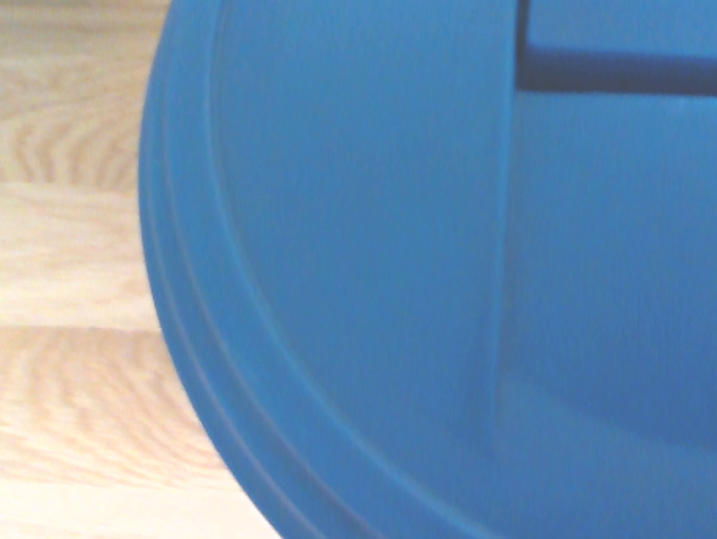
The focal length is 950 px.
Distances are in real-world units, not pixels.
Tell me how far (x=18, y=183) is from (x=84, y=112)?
0.035 metres

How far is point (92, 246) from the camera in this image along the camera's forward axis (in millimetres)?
343

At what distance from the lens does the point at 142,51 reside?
0.365 metres

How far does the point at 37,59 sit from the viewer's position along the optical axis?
1.205ft

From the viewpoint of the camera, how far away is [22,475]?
320 mm

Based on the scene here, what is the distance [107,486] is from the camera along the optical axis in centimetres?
31.7

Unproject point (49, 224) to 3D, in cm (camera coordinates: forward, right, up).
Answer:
(34.6, -10.9, 1.6)

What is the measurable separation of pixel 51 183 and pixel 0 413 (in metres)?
0.082

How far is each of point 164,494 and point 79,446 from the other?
0.033 meters

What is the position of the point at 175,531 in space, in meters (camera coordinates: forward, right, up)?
(0.312, -0.058, -0.083)

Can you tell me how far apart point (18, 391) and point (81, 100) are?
0.357 feet

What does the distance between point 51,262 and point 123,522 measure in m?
0.093

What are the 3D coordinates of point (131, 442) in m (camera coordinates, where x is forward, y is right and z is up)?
(0.321, -0.074, -0.056)

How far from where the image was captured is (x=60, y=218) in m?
0.347

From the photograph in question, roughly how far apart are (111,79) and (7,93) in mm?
38

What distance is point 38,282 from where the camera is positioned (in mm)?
340

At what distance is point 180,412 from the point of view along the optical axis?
323mm

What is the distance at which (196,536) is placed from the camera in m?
0.311
